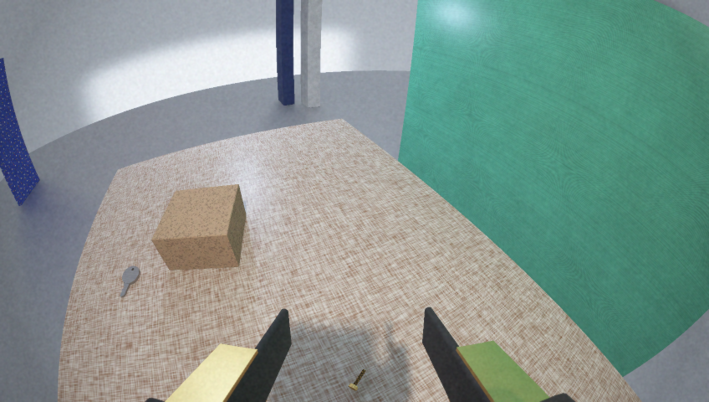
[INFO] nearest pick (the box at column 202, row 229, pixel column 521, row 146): the box at column 202, row 229
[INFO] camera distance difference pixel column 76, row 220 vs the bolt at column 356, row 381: 910 mm
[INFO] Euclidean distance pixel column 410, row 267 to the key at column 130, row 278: 314 mm
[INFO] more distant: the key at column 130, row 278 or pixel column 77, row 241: pixel column 77, row 241
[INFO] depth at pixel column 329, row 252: 276 mm
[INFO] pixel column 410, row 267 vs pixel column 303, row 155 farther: pixel column 303, row 155
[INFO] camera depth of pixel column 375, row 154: 461 mm
